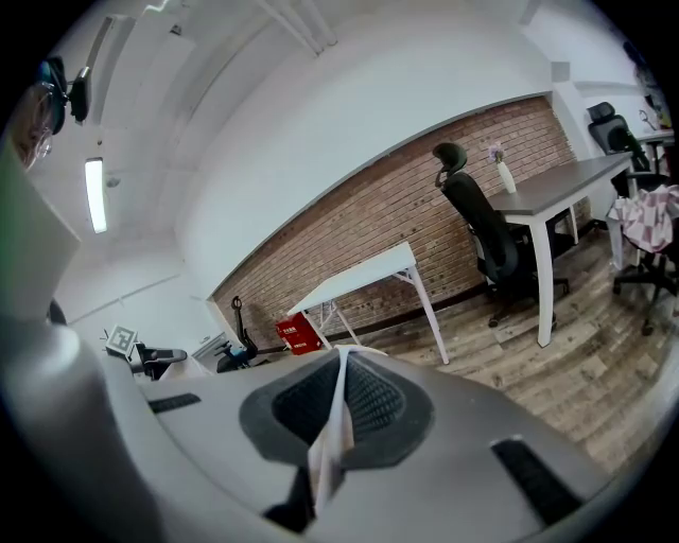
Seen from the camera, the spot at pixel (321,275) lies at a depth of 1.67 m.
Seen from the camera, the spot at pixel (264,258) lies at a depth of 1.87 m.
Seen from the camera, the spot at pixel (280,281) lies at a depth of 1.90 m.
Seen from the camera, the spot at pixel (266,267) lies at a depth of 1.91 m.
